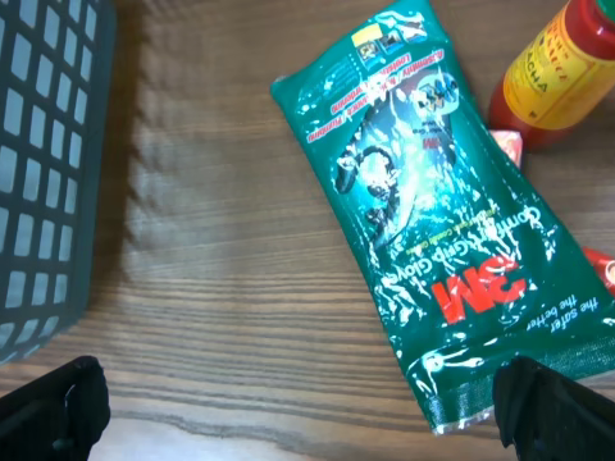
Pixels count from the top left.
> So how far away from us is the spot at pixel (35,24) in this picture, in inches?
10.6 inches
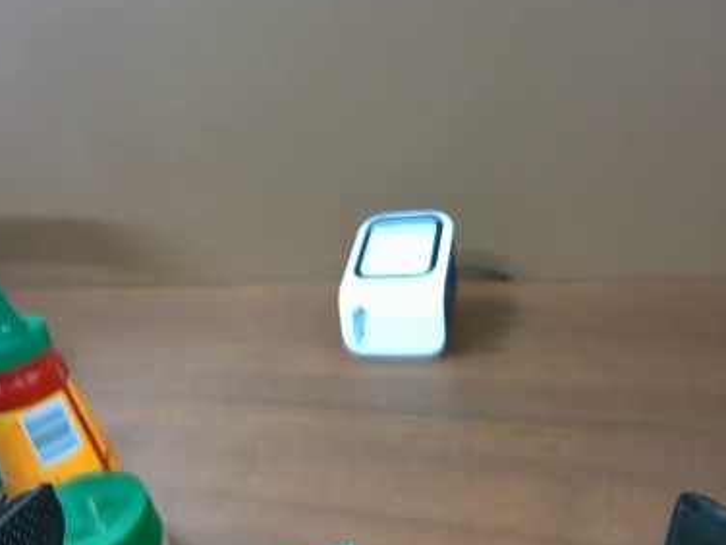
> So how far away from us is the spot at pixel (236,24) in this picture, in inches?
24.6 inches
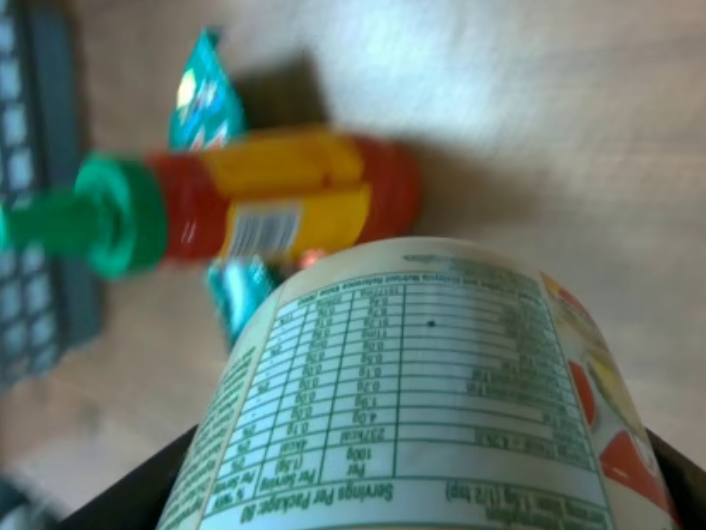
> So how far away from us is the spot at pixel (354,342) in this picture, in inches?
2.8 inches
